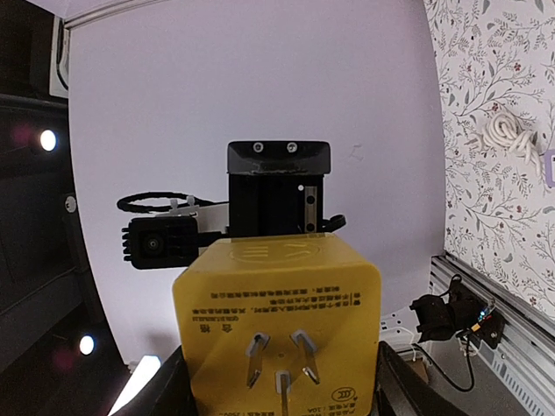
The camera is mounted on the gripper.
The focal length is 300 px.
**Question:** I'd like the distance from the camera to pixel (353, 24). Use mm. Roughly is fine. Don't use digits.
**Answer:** Six hundred five millimetres

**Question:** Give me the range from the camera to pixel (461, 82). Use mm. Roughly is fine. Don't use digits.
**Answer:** Four hundred eighty-seven millimetres

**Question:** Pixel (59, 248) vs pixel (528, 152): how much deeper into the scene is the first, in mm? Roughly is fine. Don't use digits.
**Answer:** One thousand nine hundred forty-three millimetres

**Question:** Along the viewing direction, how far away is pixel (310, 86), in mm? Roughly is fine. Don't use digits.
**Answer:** Six hundred thirty-seven millimetres

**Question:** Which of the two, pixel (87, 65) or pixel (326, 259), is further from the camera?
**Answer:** Pixel (87, 65)

